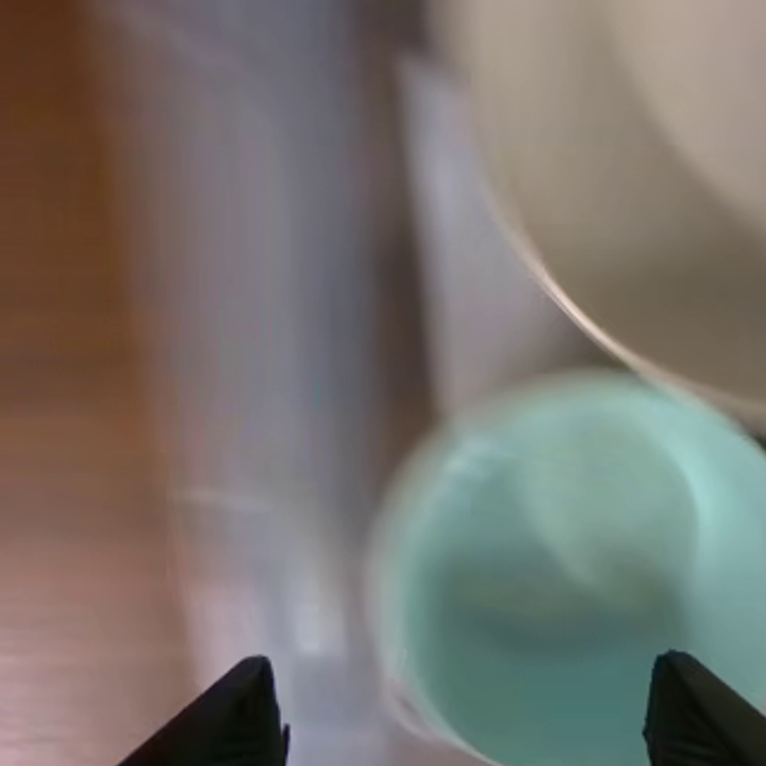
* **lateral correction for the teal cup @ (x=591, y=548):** Right.
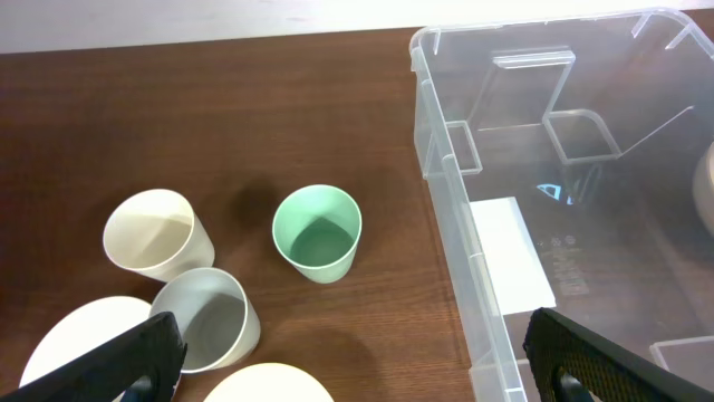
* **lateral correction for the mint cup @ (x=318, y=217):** Left.
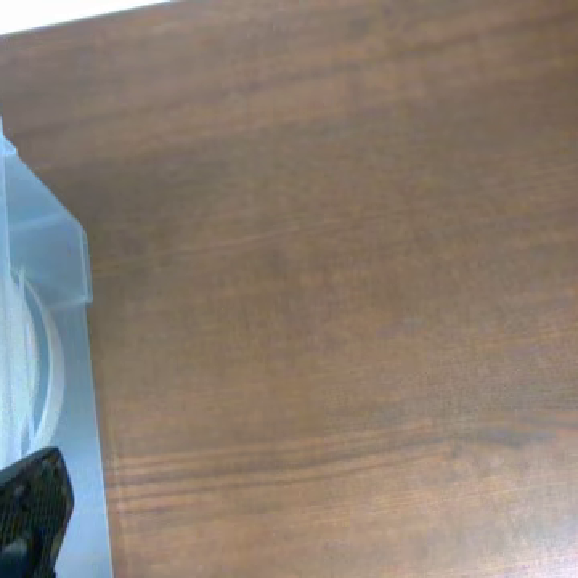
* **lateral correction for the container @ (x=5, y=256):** Left.
